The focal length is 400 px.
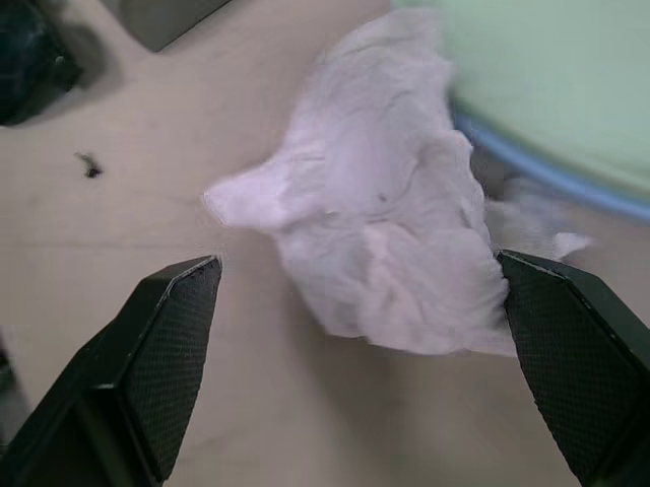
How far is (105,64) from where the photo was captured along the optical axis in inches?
7.68

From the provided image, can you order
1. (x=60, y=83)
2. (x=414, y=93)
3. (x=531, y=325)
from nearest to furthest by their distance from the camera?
(x=531, y=325) → (x=414, y=93) → (x=60, y=83)

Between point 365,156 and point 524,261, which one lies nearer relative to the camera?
point 524,261

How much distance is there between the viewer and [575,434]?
0.069 metres

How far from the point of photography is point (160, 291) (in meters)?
0.072

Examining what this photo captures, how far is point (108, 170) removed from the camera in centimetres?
17.0

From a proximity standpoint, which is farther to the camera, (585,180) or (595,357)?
(585,180)

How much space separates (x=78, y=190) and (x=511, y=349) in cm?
17.1

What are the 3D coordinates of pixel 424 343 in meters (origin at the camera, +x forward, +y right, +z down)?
(0.093, 0.024, 0.024)

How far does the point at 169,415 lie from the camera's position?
0.069 metres

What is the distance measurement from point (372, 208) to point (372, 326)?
2.9cm

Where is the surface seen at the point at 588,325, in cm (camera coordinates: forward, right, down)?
(6.7, 4.5, 1.4)

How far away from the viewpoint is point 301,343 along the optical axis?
12.5 cm

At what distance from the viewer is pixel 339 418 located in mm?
116

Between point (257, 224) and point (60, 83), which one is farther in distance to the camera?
point (60, 83)

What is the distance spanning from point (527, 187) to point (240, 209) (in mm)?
91

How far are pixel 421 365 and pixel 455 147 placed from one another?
0.062 m

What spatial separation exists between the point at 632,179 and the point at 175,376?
13.7cm

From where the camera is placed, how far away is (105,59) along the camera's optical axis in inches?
7.74

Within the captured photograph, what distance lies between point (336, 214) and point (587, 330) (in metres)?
0.061

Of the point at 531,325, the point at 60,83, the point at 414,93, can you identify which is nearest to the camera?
the point at 531,325

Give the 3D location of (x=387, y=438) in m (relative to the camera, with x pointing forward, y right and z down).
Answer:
(0.112, 0.019, 0.055)

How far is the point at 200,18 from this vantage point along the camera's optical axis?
0.193m
